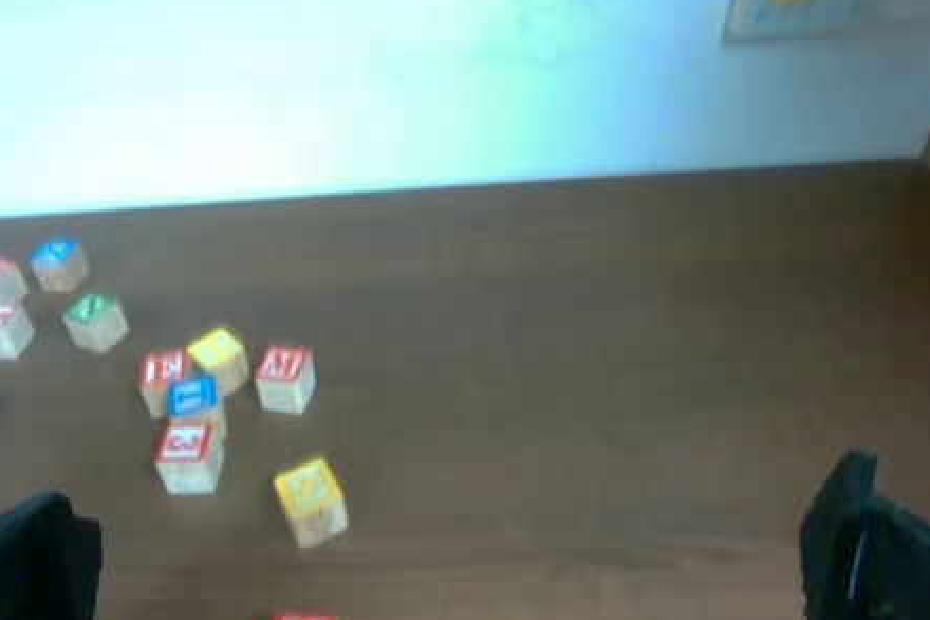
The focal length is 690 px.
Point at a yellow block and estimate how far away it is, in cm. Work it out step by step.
Pixel: (305, 485)
Opposite edges: (282, 499), (334, 476)
Size in pixels = √((334 − 282)² + (499 − 476)²) = 57 px
Physical size ≈ 3.1 cm
Distance from the camera = focal length × physical size ÷ size in pixels = 690 × 3.1 ÷ 57 = 37.5 cm
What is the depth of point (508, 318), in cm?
53.3
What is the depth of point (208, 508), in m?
0.411
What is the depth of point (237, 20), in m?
0.588
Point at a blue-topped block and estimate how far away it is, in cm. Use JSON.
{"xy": [193, 394], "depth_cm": 44.1}
